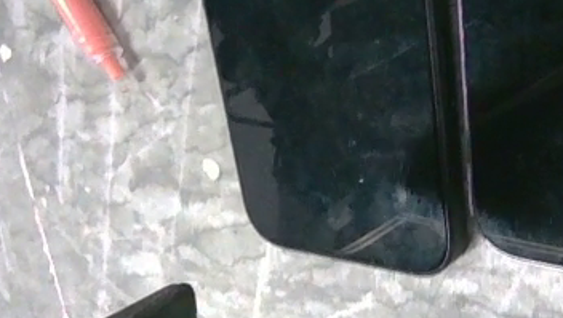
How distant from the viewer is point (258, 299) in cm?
22.7

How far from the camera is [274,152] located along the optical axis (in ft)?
0.62

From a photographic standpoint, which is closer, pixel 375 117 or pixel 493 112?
pixel 493 112

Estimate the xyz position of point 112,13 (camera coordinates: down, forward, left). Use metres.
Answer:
(-0.045, 0.234, 0.051)

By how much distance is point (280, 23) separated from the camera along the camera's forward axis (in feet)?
0.57

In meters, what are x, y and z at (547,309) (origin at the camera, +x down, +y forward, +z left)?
(0.035, 0.153, -0.062)

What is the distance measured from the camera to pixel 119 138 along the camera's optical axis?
0.25 metres

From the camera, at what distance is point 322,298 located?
0.21 meters

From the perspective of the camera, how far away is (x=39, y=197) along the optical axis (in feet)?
1.01

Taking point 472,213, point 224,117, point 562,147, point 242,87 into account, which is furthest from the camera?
point 224,117

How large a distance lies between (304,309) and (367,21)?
3.78 inches

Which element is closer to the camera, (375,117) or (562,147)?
(562,147)

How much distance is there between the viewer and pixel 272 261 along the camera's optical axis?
216mm

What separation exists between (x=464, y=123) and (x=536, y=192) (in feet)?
0.07

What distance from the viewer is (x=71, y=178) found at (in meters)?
0.28

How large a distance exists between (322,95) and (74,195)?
5.84 inches

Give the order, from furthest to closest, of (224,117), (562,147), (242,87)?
(224,117), (242,87), (562,147)

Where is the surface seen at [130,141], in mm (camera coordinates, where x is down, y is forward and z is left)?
(-5, 249, 49)

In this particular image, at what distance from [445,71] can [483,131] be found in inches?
0.62

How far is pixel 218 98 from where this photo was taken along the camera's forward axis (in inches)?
8.34

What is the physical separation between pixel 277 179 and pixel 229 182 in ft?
0.10

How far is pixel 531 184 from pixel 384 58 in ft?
0.14

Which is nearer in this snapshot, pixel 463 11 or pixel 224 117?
pixel 463 11
